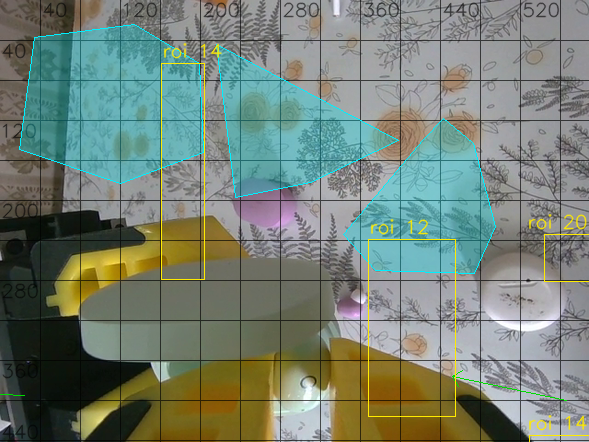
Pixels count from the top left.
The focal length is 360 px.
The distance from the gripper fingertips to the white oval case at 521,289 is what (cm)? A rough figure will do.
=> 19
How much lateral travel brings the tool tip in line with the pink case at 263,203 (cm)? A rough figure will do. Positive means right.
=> -3
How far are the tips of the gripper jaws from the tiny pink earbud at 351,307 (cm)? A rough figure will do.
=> 21
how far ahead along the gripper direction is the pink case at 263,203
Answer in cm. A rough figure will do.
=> 22
